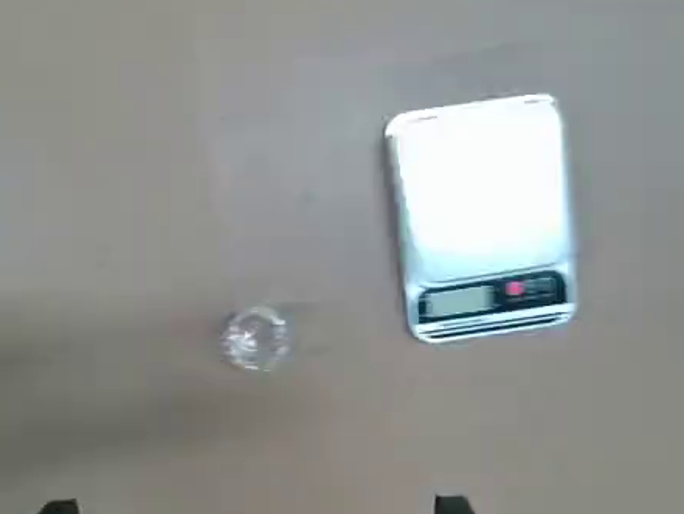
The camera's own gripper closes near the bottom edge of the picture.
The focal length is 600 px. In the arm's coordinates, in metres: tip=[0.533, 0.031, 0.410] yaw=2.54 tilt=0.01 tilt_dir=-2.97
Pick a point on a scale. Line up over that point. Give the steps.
Scale: at (478, 170)
Spot straight below the gripper: (285, 302)
Error right in the picture ≈ 0.166 m
Error up in the picture ≈ 0.115 m
Picture right, in the arm's axes = (cos(yaw), sin(yaw)) = (cos(2.54), sin(2.54)) = (-0.824, 0.566)
Picture up, in the arm's axes = (-sin(yaw), cos(yaw)) = (-0.566, -0.824)
Move = error right × picture right + error up × picture up = 0.166 × (-0.824, 0.566) + 0.115 × (-0.566, -0.824) = (-0.202, -0.001) m
Target = tip + move = (0.533, 0.031) + (-0.202, -0.001) = (0.331, 0.030) m
Length of the move = √((-0.202)² + (-0.001)²) = 0.202 m
Already lined up (within 0.02 m)? 0.202 ≥ 0.02, so no
